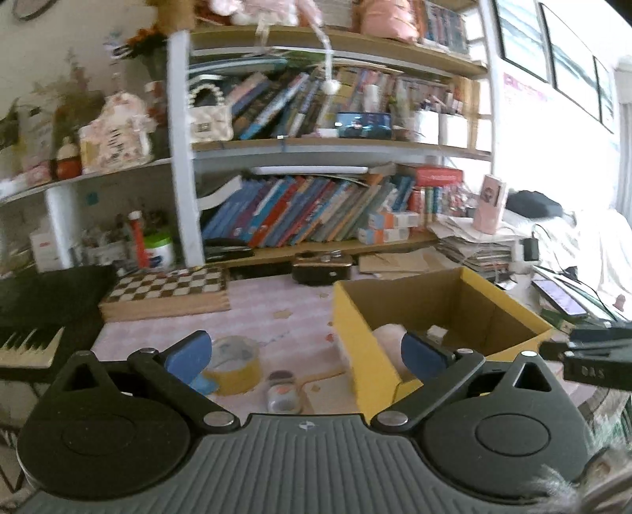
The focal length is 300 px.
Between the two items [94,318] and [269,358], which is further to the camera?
[94,318]

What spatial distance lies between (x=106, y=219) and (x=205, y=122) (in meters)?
0.488

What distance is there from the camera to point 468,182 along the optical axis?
1.035 m

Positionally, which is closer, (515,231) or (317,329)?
(317,329)

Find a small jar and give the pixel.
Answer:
(282,392)

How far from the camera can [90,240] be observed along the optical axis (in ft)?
2.337

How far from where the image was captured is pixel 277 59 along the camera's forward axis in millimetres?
560

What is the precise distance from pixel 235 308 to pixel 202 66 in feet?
1.801

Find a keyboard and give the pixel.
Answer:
(27, 344)

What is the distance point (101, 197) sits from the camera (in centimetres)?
79.9

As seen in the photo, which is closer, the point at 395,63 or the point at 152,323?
the point at 152,323

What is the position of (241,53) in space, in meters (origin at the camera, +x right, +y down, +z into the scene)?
(-0.148, -0.484, 0.548)

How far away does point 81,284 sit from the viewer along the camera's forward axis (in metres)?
0.555

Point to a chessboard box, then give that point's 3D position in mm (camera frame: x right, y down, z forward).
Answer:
(166,293), at (-282, 60, 551)

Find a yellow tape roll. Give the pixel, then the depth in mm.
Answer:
[237, 367], 378 mm

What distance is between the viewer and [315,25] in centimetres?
55.0

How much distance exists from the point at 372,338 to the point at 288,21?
0.701 meters

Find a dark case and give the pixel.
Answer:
(321, 268)

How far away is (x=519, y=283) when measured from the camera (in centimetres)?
59.0

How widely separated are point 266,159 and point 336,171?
0.221 m

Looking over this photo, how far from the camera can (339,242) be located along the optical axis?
84.1cm

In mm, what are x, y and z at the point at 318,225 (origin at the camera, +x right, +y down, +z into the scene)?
(38, -105, 824)
